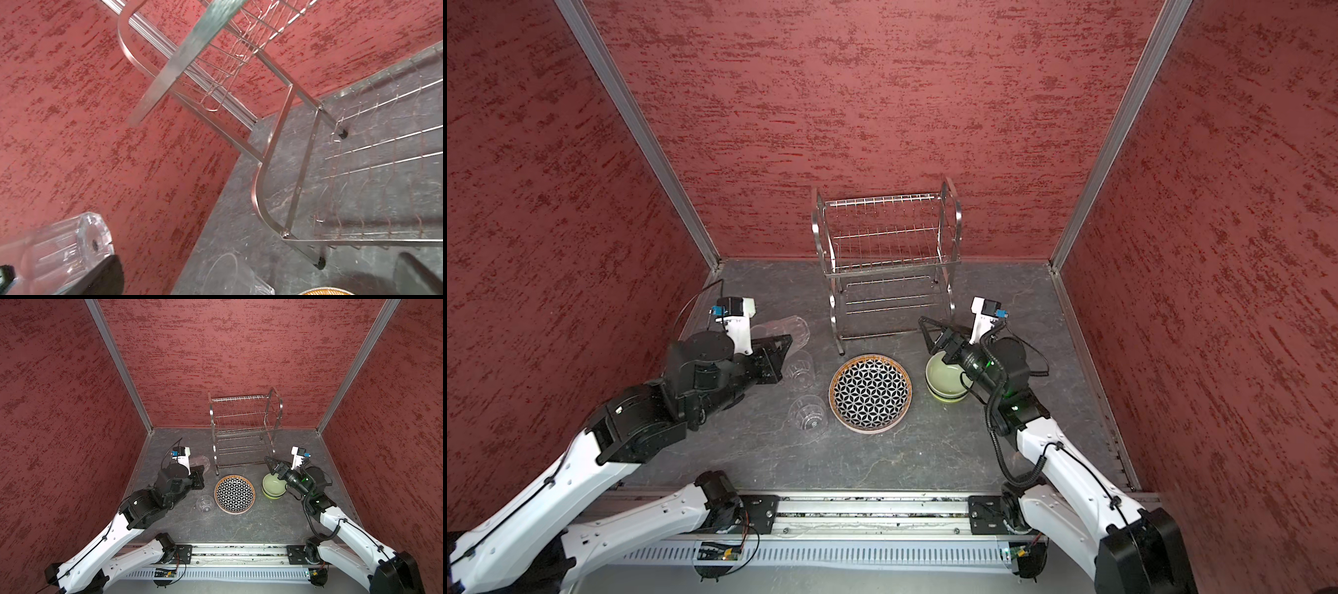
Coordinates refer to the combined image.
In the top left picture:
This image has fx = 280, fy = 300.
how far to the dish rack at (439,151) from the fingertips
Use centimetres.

37.1 cm.

